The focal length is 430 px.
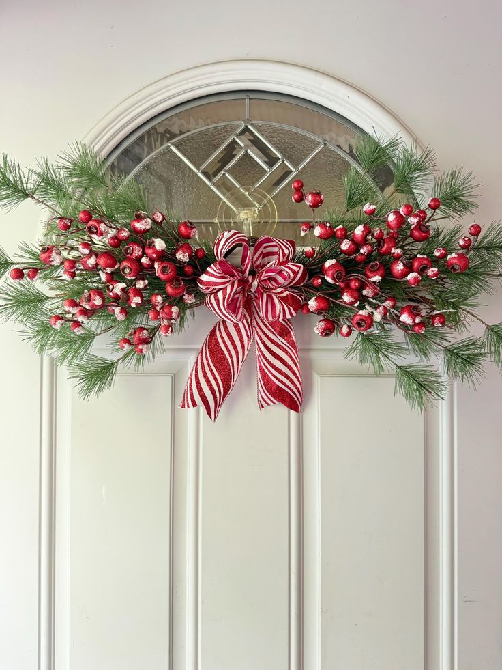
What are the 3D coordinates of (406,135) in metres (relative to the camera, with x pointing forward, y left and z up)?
(0.87, -0.32, 0.41)

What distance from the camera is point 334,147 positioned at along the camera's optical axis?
915 millimetres

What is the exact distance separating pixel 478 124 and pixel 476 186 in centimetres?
13

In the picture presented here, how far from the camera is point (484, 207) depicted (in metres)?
0.88

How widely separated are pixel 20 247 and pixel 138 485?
53 cm

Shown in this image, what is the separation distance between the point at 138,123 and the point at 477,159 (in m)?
0.71

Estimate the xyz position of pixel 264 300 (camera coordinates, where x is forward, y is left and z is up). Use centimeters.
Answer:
(79, -2, 6)

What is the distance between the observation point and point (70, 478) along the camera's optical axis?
888mm

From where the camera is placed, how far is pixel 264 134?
3.03 feet

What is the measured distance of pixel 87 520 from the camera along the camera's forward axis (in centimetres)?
88

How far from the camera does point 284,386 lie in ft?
2.69

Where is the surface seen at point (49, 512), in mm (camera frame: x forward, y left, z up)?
(894, 421, -371)

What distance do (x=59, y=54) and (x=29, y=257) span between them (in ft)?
1.47

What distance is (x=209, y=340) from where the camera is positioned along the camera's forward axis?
825 millimetres

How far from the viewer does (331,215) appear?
81 cm

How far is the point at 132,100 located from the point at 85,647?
1.14 metres

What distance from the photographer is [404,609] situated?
0.87 metres

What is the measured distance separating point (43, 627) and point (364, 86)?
51.4 inches
